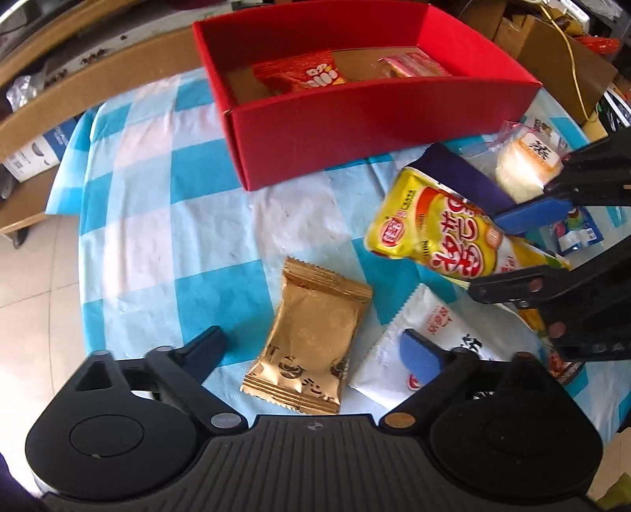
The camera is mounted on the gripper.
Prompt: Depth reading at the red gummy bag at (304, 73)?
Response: 0.226 meters

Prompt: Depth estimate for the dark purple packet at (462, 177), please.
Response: 0.193 meters

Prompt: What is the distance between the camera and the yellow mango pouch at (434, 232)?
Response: 0.154 meters

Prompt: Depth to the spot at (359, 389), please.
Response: 0.148 meters

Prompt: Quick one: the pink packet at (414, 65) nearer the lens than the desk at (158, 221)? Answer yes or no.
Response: no

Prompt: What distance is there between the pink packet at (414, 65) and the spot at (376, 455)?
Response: 0.303 meters

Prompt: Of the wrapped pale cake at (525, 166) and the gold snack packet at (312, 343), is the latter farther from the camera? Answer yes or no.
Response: no

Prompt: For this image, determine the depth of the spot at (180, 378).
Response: 0.076 meters

